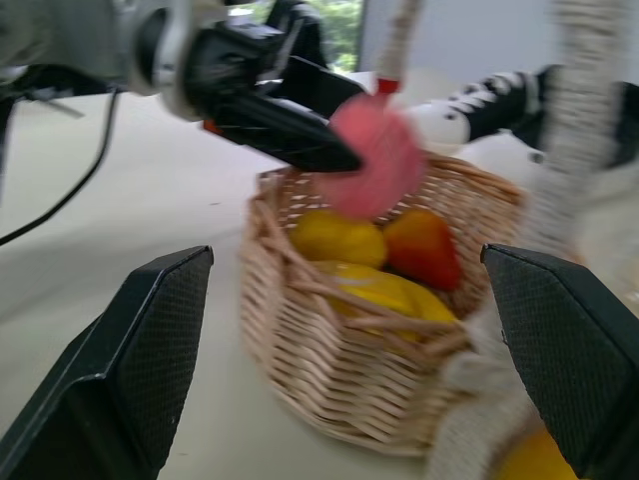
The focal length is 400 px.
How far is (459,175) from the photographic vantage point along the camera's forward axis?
0.299 meters

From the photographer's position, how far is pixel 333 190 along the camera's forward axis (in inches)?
8.82

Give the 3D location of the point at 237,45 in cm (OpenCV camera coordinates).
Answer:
(-3.8, -9.4, 18.9)

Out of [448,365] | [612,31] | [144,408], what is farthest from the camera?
[448,365]

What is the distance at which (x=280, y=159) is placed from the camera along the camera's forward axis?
211 mm

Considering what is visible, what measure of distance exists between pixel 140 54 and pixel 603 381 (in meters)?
0.228

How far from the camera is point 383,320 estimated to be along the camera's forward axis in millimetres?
153

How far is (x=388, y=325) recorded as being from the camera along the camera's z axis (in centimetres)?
15.2

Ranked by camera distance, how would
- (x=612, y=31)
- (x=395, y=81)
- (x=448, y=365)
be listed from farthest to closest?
(x=395, y=81) → (x=448, y=365) → (x=612, y=31)

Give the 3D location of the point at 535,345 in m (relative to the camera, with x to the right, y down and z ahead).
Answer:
(0.045, 0.021, 0.080)

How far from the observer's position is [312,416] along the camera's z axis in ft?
0.674

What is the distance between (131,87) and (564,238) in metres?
0.218

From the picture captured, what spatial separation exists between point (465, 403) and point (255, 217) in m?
0.125

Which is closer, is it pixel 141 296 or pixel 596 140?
pixel 141 296

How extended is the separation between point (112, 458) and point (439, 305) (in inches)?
8.38

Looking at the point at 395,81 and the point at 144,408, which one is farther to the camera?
the point at 395,81

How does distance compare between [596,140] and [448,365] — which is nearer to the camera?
[596,140]

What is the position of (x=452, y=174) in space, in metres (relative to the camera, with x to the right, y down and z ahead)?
(0.105, -0.050, 0.301)

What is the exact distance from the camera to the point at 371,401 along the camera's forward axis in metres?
0.181

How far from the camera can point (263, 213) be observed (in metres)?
0.196

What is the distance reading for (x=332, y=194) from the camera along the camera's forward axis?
0.742ft

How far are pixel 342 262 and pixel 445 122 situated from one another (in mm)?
314
